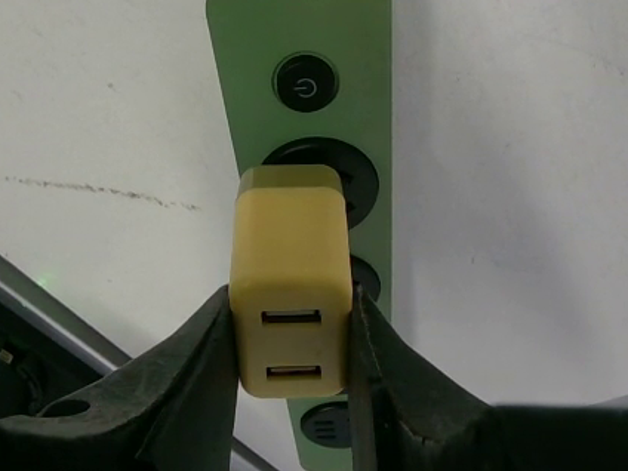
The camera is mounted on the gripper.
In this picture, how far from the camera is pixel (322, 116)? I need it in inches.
Approximately 6.3 in.

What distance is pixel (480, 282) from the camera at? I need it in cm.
25.1 cm, roughly.

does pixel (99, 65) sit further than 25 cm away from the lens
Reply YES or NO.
NO

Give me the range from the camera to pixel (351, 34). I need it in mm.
About 144 mm.

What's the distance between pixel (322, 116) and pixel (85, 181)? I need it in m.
They're about 0.102 m apart.

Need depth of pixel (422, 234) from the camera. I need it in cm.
I'd say 23.2 cm.

